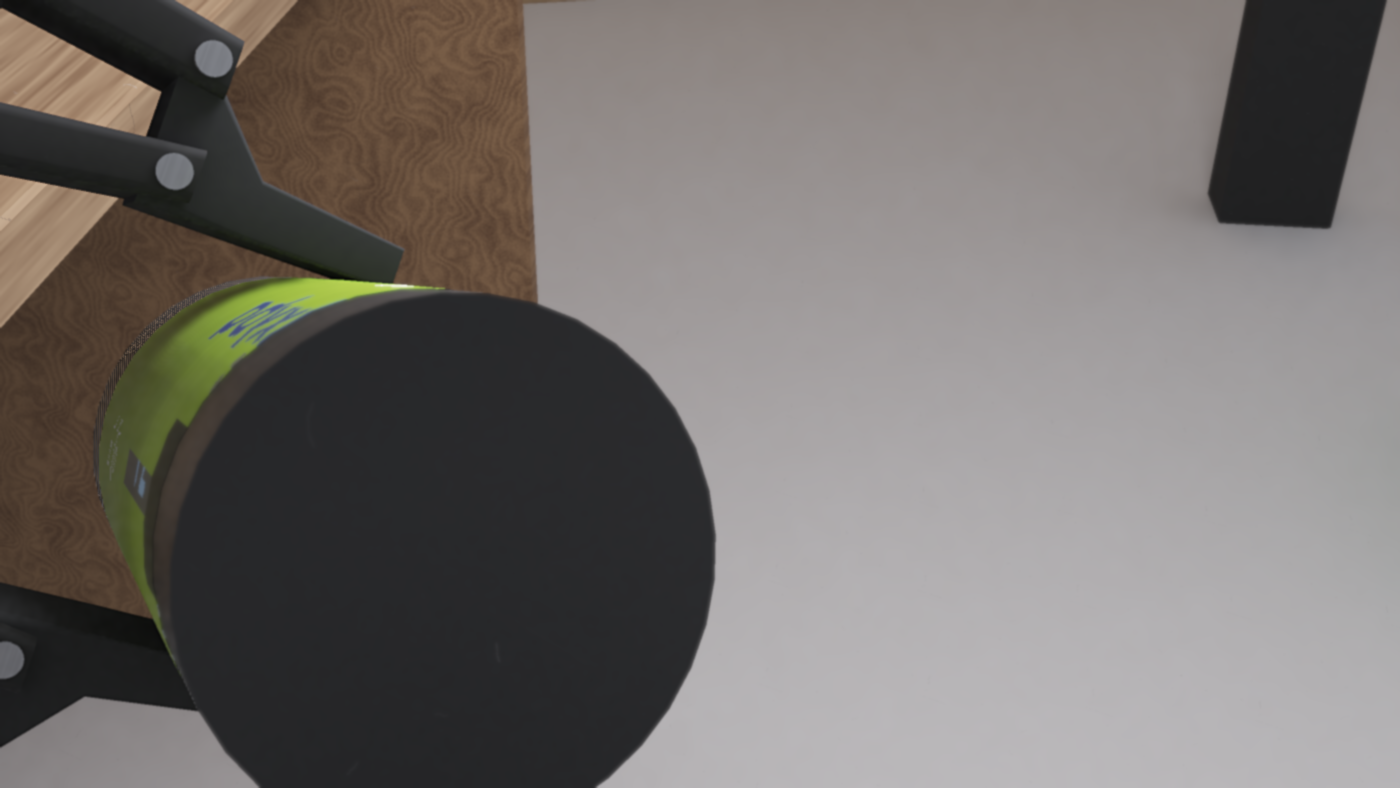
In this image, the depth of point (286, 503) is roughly 148 mm.
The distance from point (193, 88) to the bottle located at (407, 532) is 83 mm.
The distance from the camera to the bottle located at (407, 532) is 153 mm.
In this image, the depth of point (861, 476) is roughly 1894 mm.
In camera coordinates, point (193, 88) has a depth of 206 mm.
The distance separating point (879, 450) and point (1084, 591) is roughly 323 mm.
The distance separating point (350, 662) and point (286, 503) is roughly 16 mm.
